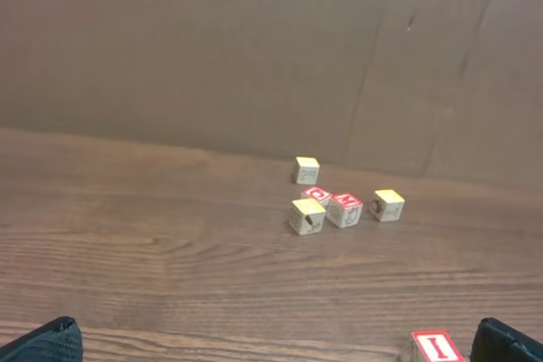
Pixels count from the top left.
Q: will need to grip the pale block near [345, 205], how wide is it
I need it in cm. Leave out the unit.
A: 3.9
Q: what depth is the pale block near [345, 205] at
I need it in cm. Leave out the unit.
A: 44.9
